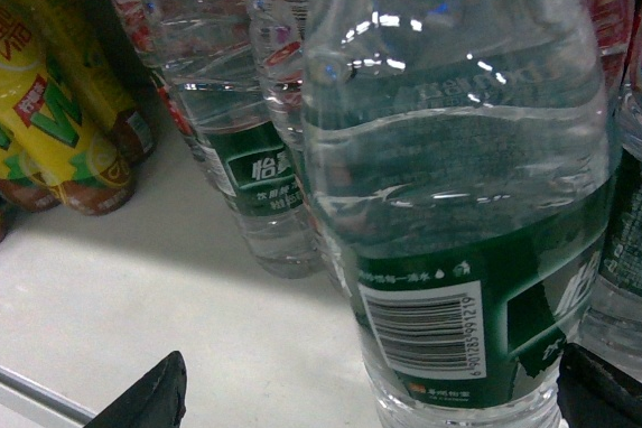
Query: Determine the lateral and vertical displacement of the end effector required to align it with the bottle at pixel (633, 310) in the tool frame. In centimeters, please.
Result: The gripper should go 11.0 cm to the right and 3.3 cm down.
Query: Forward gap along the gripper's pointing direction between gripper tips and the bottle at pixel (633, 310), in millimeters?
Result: 66 mm or so.
